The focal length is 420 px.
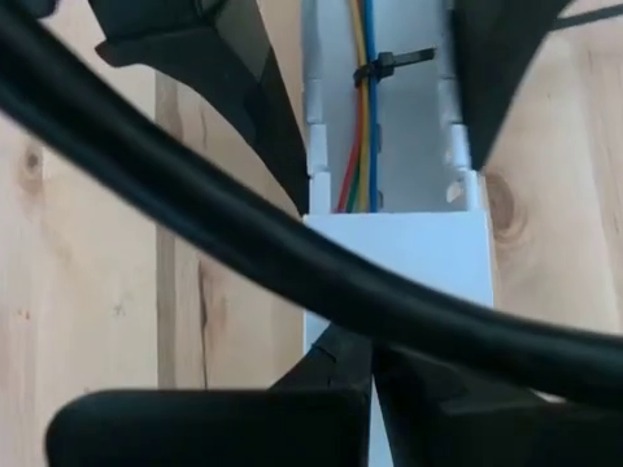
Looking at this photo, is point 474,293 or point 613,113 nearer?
point 474,293

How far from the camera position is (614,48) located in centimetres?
15.4

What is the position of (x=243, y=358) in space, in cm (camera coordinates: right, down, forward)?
(-2.3, 4.2, 14.3)

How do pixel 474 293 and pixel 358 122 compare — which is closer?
pixel 474 293

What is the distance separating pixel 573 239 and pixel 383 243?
0.261 ft

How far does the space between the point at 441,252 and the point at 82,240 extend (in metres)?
0.123

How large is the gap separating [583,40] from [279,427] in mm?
183

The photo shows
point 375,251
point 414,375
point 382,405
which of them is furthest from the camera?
point 375,251

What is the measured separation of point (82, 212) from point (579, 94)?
0.615 feet

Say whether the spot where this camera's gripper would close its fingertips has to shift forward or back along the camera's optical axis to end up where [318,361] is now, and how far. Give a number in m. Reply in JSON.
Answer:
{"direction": "back", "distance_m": 0.040}

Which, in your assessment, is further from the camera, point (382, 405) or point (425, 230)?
point (425, 230)

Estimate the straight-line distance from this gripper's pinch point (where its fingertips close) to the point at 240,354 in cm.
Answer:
5.6

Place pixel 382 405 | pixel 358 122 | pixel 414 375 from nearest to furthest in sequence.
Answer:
pixel 414 375
pixel 382 405
pixel 358 122

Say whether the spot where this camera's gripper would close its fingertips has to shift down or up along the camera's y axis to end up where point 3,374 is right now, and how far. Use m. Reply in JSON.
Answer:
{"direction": "down", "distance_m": 0.029}

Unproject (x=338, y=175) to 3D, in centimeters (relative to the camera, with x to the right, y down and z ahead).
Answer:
(0.9, -1.8, 13.3)

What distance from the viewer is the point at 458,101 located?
0.128 meters

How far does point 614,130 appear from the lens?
150mm

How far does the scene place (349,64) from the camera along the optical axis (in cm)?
13.7

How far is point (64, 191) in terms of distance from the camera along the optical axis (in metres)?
0.156

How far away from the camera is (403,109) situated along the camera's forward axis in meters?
0.135

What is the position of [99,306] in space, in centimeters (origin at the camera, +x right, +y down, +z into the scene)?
(-7.3, 2.5, 14.7)

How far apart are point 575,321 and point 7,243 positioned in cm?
20.2

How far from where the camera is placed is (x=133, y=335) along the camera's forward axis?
5.72 inches

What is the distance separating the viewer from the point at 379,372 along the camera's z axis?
87mm

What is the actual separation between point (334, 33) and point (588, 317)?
0.425 ft

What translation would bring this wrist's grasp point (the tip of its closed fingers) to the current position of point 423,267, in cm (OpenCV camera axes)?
(1.5, -1.0, 0.3)

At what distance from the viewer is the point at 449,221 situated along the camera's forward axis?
0.372 feet
